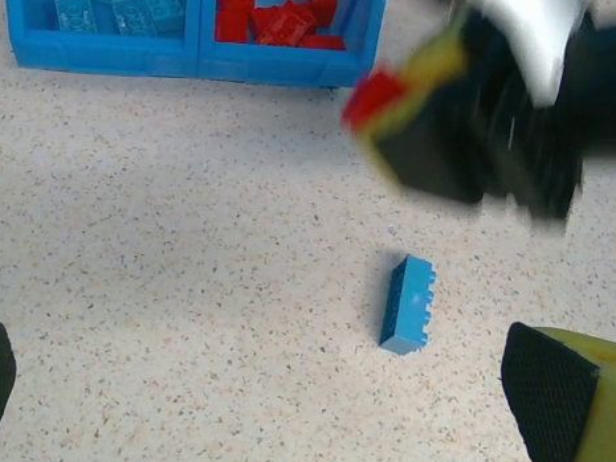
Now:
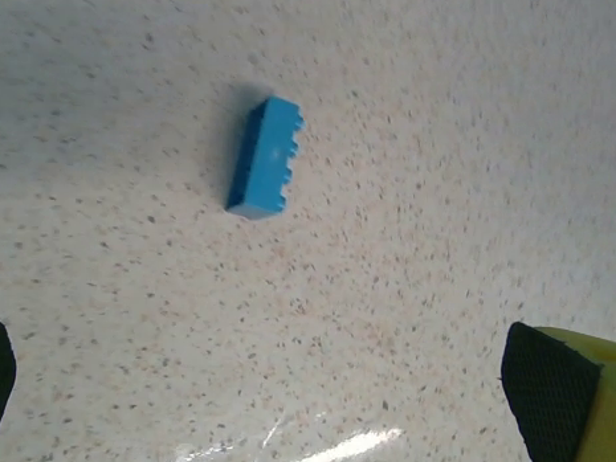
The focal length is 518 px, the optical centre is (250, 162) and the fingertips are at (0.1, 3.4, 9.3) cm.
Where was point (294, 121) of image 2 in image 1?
[429, 275]
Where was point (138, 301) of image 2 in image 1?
[315, 414]
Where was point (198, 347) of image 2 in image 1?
[363, 460]
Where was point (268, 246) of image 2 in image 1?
[415, 379]
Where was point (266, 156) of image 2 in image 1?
[409, 300]
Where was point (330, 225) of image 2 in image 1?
[468, 365]
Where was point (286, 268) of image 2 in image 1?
[433, 398]
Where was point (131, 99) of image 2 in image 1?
[305, 260]
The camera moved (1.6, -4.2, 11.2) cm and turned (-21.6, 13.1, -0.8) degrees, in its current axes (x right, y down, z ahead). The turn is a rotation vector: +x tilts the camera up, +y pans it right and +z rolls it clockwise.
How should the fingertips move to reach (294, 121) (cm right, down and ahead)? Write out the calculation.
In image 1: (429, 275)
Lens distortion: small
Without the rotation = (429, 275) rotated by (21.6, -13.1, 0.8) degrees = (302, 77)
Shift in y = 77 - 121 = -44 px
Pixels from centre = 77 - 162 = -85 px
Depth = (focal length * move down - pixels from centre * move ahead) / shift = (518 * (-4.2) - (-85) * 11.2) / (-44) = (-2175.6 - (-952)) / (-44) = -1223.6 / (-44) = 27.8 cm
Right of the camera = (x - centre x) * depth / focal length = (294 - 250) * 27.8 / 518 = 2.4 cm
Down from the camera = (y - centre y) * depth / focal length = (121 - 162) * 27.8 / 518 = -2.2 cm
Offset = (right, down, depth) - fingertips = (2.4, -2.2, 27.8) - (0.1, 3.4, 9.3) = (2.3, -5.6, 18.5) cm
Between the fingers? no
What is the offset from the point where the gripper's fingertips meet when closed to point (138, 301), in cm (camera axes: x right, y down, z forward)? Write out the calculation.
In image 1: (315, 414)
Lens distortion: small
Without the rotation = (315, 414) rotated by (21.6, -13.1, 0.8) degrees = (192, 200)
Shift in y = 200 - 301 = -101 px
Pixels from centre = 200 - 162 = 38 px
Depth = (focal length * move down - pixels from centre * move ahead) / shift = (518 * (-4.2) - 38 * 11.2) / (-101) = (-2175.6 - 425.6) / (-101) = -2601.2 / (-101) = 25.8 cm
Right of the camera = (x - centre x) * depth / focal length = (138 - 250) * 25.8 / 518 = -5.6 cm
Down from the camera = (y - centre y) * depth / focal length = (301 - 162) * 25.8 / 518 = 6.9 cm
Offset = (right, down, depth) - fingertips = (-5.6, 6.9, 25.8) - (0.1, 3.4, 9.3) = (-5.7, 3.5, 16.5) cm
Between the fingers? no
